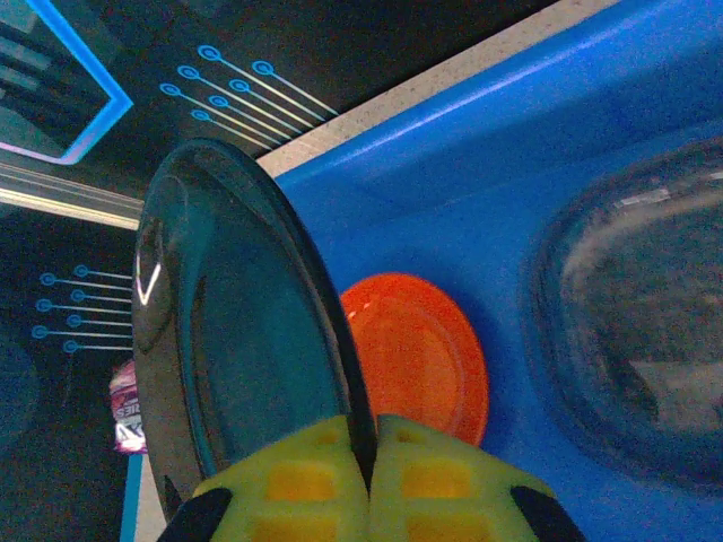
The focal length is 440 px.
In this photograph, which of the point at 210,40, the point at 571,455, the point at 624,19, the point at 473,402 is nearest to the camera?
the point at 624,19

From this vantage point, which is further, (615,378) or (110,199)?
(110,199)

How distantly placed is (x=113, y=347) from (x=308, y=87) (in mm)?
509

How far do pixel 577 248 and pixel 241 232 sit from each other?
176 mm

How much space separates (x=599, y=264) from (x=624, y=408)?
70 millimetres

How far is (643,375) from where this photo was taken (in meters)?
0.205

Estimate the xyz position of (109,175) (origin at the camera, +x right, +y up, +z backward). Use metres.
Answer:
(-0.343, 0.135, -0.591)

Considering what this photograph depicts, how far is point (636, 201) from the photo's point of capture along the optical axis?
20.9cm

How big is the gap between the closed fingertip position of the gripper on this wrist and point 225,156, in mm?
73

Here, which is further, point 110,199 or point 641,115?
point 110,199

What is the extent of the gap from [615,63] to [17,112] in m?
0.539

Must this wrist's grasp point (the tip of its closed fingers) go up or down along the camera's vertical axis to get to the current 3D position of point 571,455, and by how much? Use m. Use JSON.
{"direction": "down", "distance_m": 0.061}

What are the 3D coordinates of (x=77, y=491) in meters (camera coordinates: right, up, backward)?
(-0.399, -0.302, -0.611)

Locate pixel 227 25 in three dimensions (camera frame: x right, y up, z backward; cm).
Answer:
(-10.1, 18.6, -32.6)

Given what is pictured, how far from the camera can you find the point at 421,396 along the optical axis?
0.292 meters

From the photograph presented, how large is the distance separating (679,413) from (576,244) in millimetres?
89

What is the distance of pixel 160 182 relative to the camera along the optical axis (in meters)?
0.149

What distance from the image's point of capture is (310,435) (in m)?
0.080

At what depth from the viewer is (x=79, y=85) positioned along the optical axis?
40.1 centimetres

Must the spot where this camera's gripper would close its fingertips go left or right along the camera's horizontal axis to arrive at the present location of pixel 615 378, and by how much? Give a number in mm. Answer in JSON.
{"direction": "right", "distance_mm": 120}

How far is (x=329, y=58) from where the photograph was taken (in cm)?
35.6

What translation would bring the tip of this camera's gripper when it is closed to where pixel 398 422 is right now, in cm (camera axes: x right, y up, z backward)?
(0.5, 0.6, 0.8)

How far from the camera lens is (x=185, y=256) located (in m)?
0.154

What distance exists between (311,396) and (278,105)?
36.5 cm

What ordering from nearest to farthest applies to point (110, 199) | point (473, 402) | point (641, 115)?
point (641, 115)
point (473, 402)
point (110, 199)

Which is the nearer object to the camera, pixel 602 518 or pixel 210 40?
pixel 602 518

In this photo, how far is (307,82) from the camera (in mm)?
387
